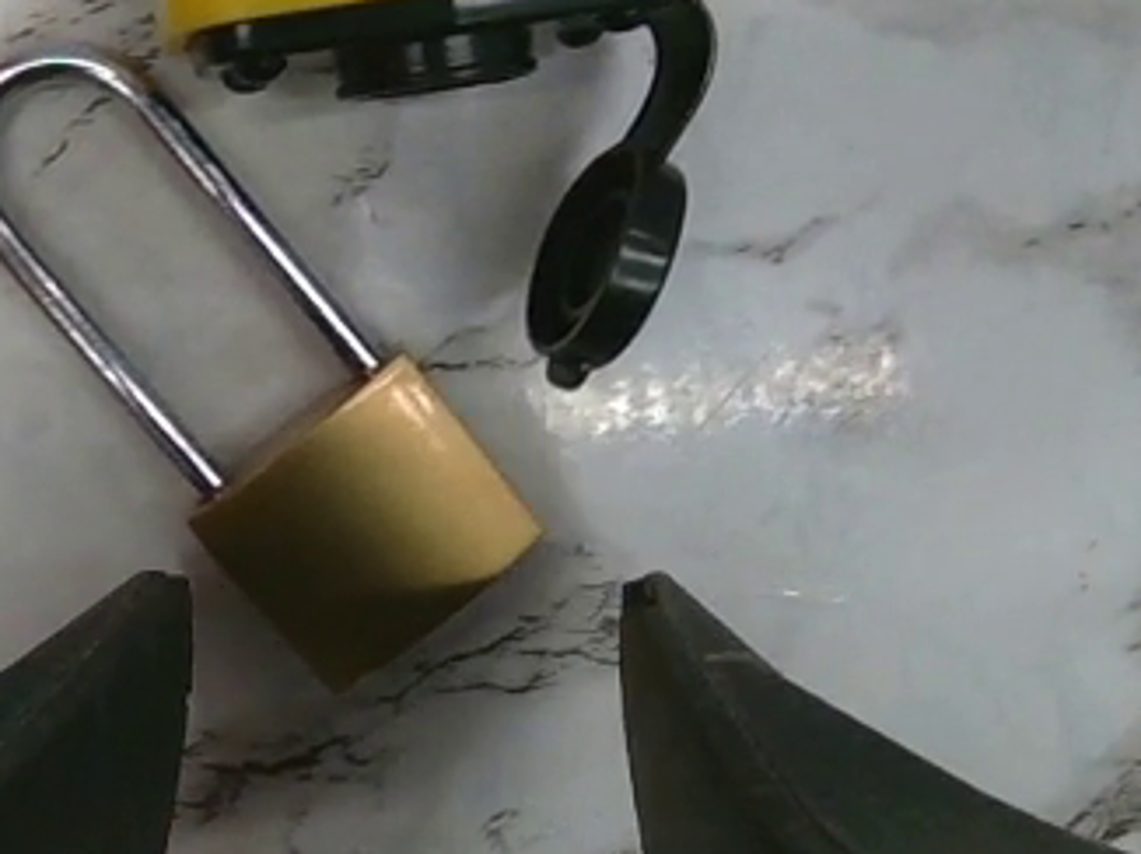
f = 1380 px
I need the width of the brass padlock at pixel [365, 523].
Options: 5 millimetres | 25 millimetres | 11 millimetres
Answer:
25 millimetres
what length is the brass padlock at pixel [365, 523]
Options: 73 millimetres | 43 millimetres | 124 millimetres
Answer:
73 millimetres
